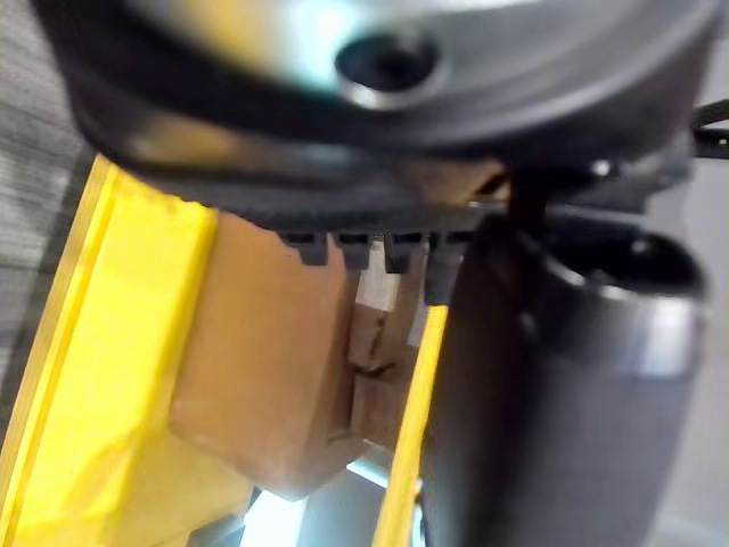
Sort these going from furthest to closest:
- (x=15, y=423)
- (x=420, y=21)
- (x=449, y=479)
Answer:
(x=15, y=423) > (x=449, y=479) > (x=420, y=21)

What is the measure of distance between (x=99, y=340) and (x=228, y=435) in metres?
0.245

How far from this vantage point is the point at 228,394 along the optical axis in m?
0.577

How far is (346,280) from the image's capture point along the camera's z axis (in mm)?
485

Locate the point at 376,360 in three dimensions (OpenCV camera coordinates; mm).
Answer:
(-4, 97, 493)

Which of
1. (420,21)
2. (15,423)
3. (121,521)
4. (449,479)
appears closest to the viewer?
(420,21)

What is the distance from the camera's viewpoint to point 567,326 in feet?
0.141

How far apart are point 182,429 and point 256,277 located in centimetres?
31.3

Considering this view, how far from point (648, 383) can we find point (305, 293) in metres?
0.506

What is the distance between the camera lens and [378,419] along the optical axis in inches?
20.31

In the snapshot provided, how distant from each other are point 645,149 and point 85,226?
625 millimetres

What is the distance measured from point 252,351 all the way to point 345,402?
0.180 metres

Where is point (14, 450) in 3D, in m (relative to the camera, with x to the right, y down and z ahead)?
(-0.515, 0.221, 0.469)

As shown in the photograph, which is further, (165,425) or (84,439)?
(165,425)

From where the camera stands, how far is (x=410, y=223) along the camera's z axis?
79 mm

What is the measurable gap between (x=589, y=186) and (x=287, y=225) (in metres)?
0.063

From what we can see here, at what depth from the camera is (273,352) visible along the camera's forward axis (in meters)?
0.542

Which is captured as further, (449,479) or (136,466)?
(136,466)

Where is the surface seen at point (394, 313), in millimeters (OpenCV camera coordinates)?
(22, 29, 484)

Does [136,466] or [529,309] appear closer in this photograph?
[529,309]

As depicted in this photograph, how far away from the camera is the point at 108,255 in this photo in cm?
50.5

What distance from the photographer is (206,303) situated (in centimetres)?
60.8

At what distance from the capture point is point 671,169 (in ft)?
0.170
